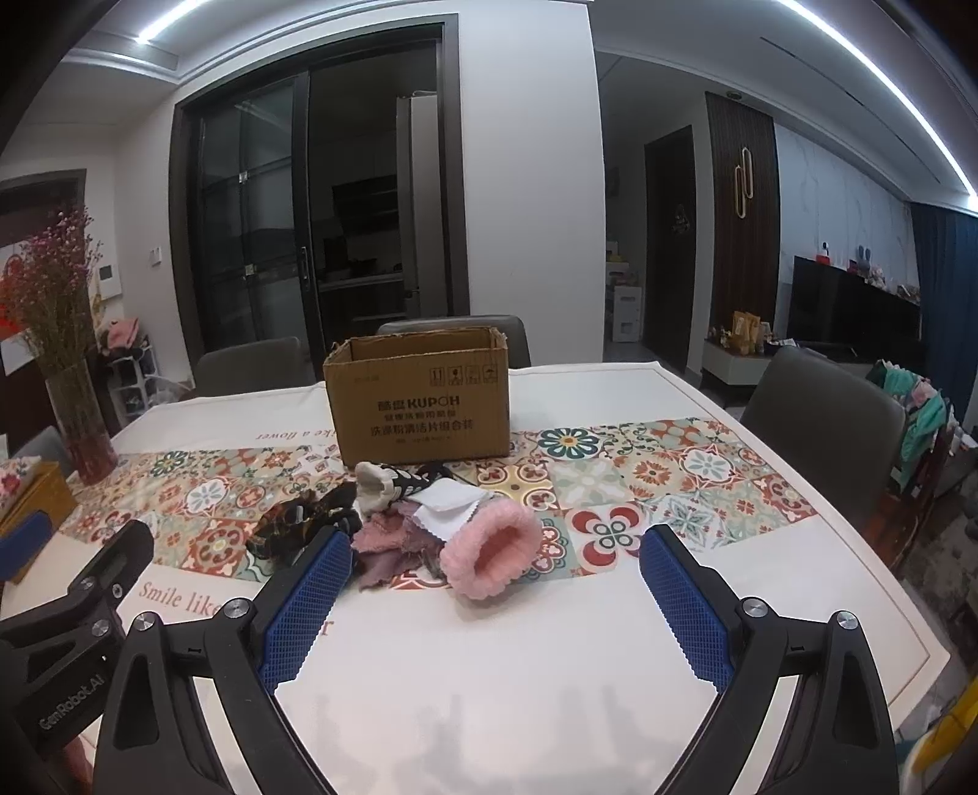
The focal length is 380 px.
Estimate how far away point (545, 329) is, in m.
1.620
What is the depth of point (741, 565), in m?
0.306
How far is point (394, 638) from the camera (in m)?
0.269
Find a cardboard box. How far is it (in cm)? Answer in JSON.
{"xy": [426, 395], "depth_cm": 46.1}
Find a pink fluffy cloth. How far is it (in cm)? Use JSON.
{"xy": [497, 545], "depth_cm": 30.8}
